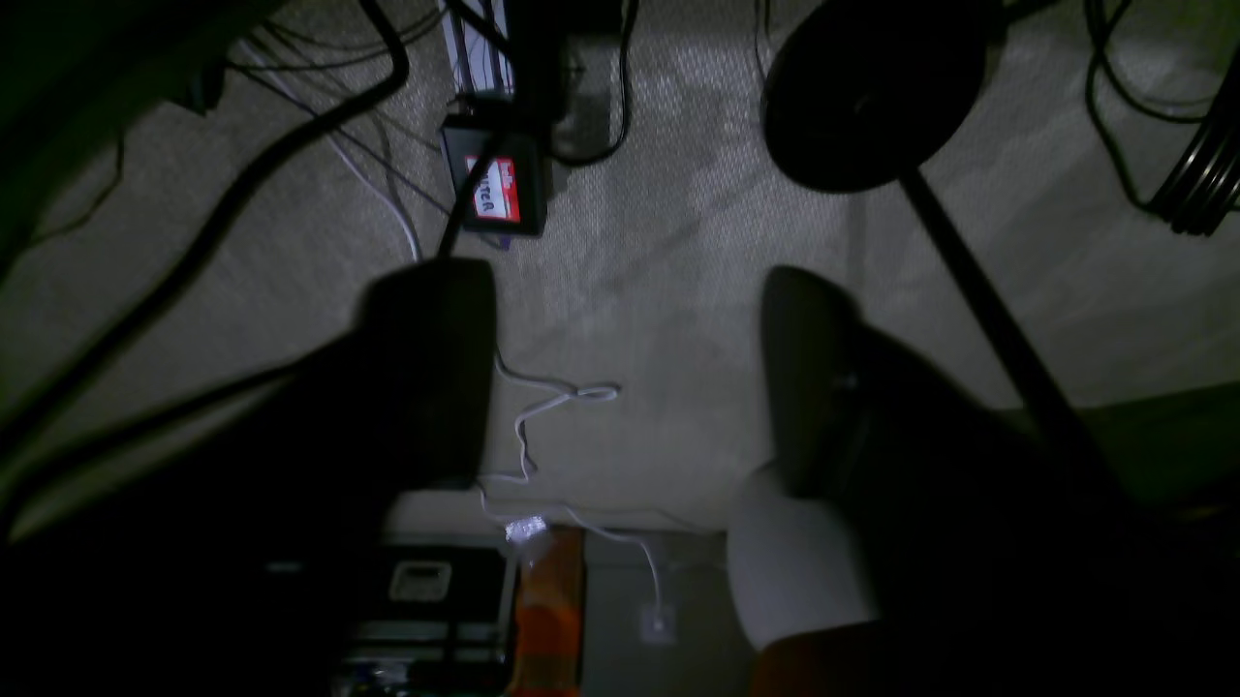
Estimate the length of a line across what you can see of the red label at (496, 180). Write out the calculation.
Real size ≈ 7.1 cm
Edges: (496, 158), (496, 219)
Size in pixels = 219 - 158 = 61 px
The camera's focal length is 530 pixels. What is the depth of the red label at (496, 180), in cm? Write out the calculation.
Distance from the camera = focal length · real size / size in pixels = 530 · 7.1 / 61 = 61.7 cm
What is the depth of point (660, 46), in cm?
55.5
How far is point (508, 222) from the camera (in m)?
0.637
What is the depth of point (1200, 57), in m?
0.548
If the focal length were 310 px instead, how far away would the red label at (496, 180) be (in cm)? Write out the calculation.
Distance from the camera = focal length · real size / size in pixels = 310 · 7.1 / 61 = 36.1 cm
